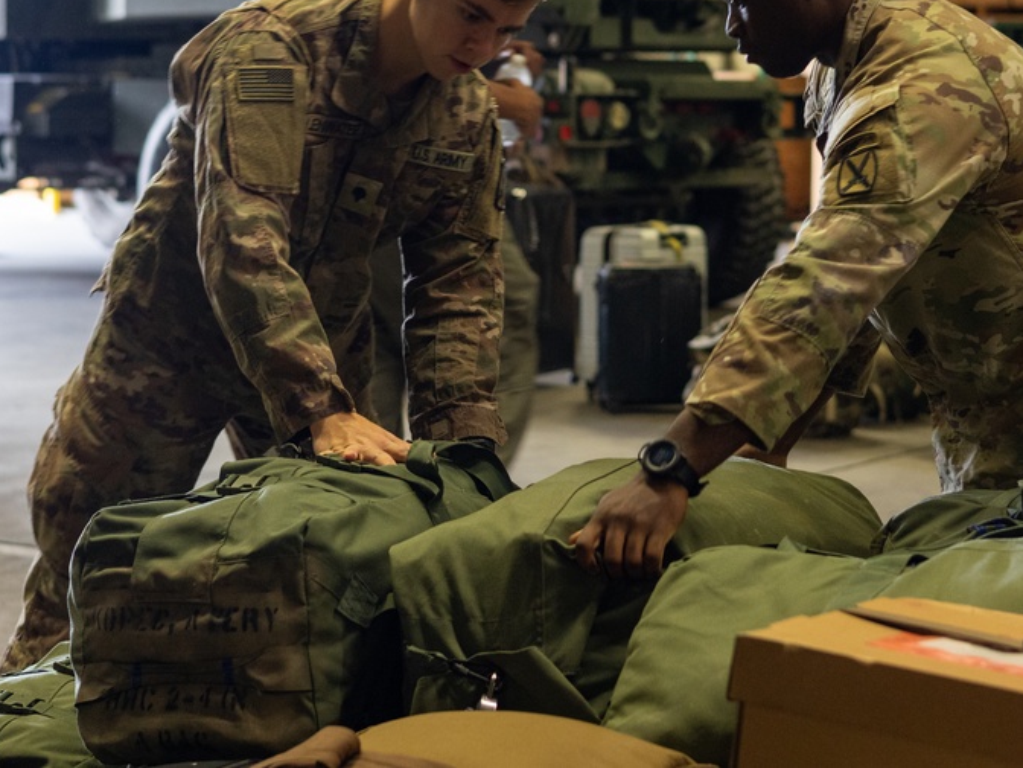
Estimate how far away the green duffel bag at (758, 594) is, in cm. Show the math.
Edges: (603, 724), (903, 560)
Physical size ≈ 36.6 cm
Apparent size = √((903 − 603)² + (724 − 560)²) = 342 px
Focal length ≈ 1930 px
Distance from the camera = focal length × physical size ÷ apparent size = 1930 × 36.6 ÷ 342 = 206.5 cm
